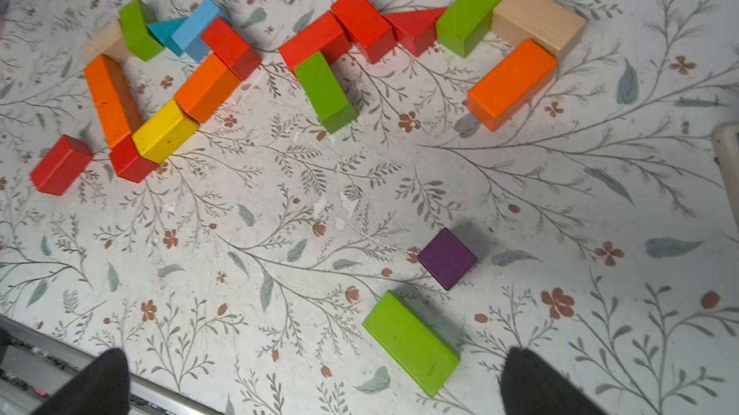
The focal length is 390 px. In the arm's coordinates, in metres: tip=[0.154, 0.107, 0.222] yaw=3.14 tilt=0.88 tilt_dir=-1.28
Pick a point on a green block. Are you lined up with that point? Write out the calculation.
Green block: pixel (410, 342)
Going straight down, the gripper lands at: (415, 335)
Error right in the image ~ -0.004 m
Error up in the image ~ -0.004 m
Image right, in the arm's axes = (cos(yaw), sin(yaw)) = (cos(3.14), sin(3.14)) = (-1.000, 0.002)
Image up, in the arm's axes = (-sin(yaw), cos(yaw)) = (-0.002, -1.000)
Move = error right * image right + error up * image up = -0.004 * (-1.000, 0.002) + (-0.004) * (-0.002, -1.000) = (0.004, 0.004) m
Target = tip + move = (0.154, 0.107) + (0.004, 0.004) = (0.158, 0.111) m
Distance to move = sqrt(0.004**2 + 0.004**2) = 0.006 m
Lined up (within 0.02 m)? 0.006 < 0.02, so yes
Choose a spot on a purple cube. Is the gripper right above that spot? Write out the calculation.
Purple cube: pixel (448, 258)
Going straight down, the gripper lands at: (415, 335)
Error right in the image ~ 0.026 m
Error up in the image ~ 0.046 m
Image right, in the arm's axes = (cos(yaw), sin(yaw)) = (cos(3.14), sin(3.14)) = (-1.000, 0.002)
Image up, in the arm's axes = (-sin(yaw), cos(yaw)) = (-0.002, -1.000)
Move = error right * image right + error up * image up = 0.026 * (-1.000, 0.002) + 0.046 * (-0.002, -1.000) = (-0.026, -0.046) m
Target = tip + move = (0.154, 0.107) + (-0.026, -0.046) = (0.128, 0.061) m
Distance to move = sqrt((-0.026)**2 + (-0.046)**2) = 0.053 m
Lined up (within 0.02 m)? 0.053 >= 0.02, so no
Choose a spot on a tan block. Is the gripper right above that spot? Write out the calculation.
Tan block: pixel (528, 15)
Going straight down, the gripper lands at: (415, 335)
Error right in the image ~ 0.102 m
Error up in the image ~ 0.213 m
Image right, in the arm's axes = (cos(yaw), sin(yaw)) = (cos(3.14), sin(3.14)) = (-1.000, 0.002)
Image up, in the arm's axes = (-sin(yaw), cos(yaw)) = (-0.002, -1.000)
Move = error right * image right + error up * image up = 0.102 * (-1.000, 0.002) + 0.213 * (-0.002, -1.000) = (-0.102, -0.213) m
Target = tip + move = (0.154, 0.107) + (-0.102, -0.213) = (0.052, -0.106) m
Distance to move = sqrt((-0.102)**2 + (-0.213)**2) = 0.236 m
Lined up (within 0.02 m)? 0.236 >= 0.02, so no
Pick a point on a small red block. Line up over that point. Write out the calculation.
Small red block: pixel (66, 158)
Going straight down, the gripper lands at: (415, 335)
Error right in the image ~ -0.358 m
Error up in the image ~ 0.155 m
Image right, in the arm's axes = (cos(yaw), sin(yaw)) = (cos(3.14), sin(3.14)) = (-1.000, 0.002)
Image up, in the arm's axes = (-sin(yaw), cos(yaw)) = (-0.002, -1.000)
Move = error right * image right + error up * image up = -0.358 * (-1.000, 0.002) + 0.155 * (-0.002, -1.000) = (0.358, -0.156) m
Target = tip + move = (0.154, 0.107) + (0.358, -0.156) = (0.512, -0.049) m
Distance to move = sqrt(0.358**2 + (-0.156)**2) = 0.391 m
Already lined up (within 0.02 m)? 0.391 >= 0.02, so no
